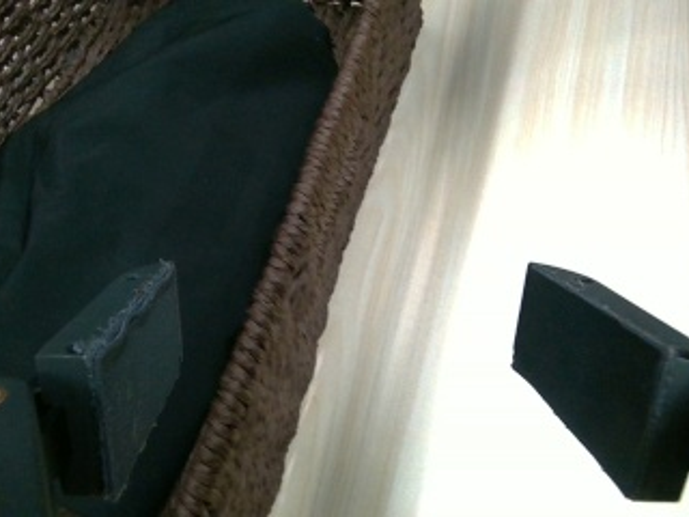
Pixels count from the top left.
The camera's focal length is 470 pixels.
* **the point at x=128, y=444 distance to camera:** 71 mm
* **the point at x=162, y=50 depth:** 262 mm
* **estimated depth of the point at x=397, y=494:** 222 mm
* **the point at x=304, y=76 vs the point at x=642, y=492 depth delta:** 211 mm
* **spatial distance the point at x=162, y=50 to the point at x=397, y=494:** 269 mm
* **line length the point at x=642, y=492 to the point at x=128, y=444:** 79 mm
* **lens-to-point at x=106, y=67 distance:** 296 mm
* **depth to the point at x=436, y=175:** 289 mm
